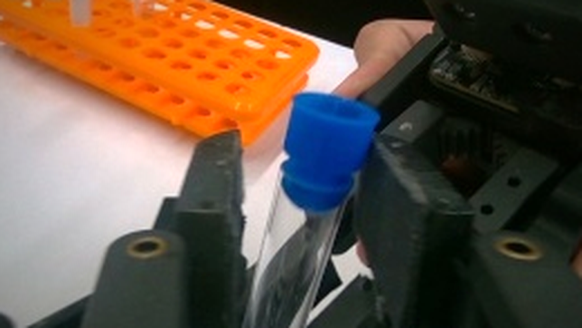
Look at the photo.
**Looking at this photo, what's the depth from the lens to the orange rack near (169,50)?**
It's about 0.338 m away.

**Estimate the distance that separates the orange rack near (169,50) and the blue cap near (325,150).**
~0.278 m

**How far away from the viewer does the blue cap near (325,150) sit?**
The blue cap near (325,150) sits about 0.089 m away.

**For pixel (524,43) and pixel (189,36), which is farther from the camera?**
Pixel (189,36), by depth.

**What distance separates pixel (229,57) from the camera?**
About 0.348 m.

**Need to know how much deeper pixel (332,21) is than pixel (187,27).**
0.695 m more distance.

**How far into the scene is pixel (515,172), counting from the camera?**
I'd estimate 0.118 m.

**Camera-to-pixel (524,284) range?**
Roughly 0.063 m from the viewpoint.

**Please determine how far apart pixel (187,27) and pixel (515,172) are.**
That's roughly 0.304 m.

